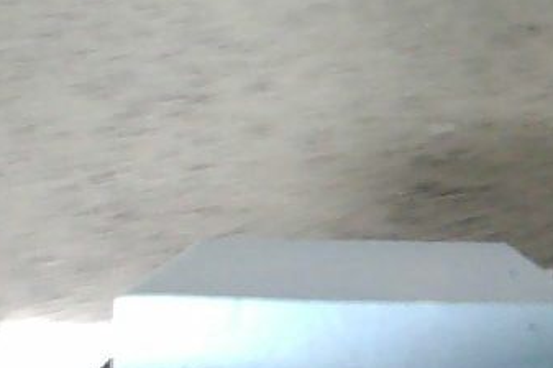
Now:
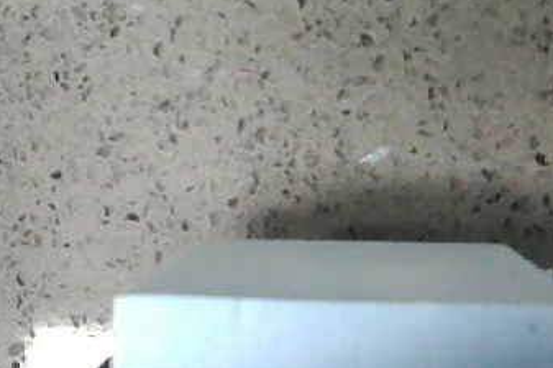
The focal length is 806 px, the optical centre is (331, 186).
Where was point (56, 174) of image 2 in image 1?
out of view
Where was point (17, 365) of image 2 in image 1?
out of view
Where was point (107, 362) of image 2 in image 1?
on the gripper
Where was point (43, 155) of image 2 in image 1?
out of view
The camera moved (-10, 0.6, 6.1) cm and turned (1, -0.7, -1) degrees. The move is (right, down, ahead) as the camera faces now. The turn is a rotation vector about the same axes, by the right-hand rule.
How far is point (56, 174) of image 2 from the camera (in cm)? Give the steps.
In image 1: out of view, so can't triangulate
Estimated depth ≈ 17.7 cm
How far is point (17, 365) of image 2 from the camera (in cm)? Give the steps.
In image 1: out of view, so can't triangulate
Estimated depth ≈ 17.6 cm
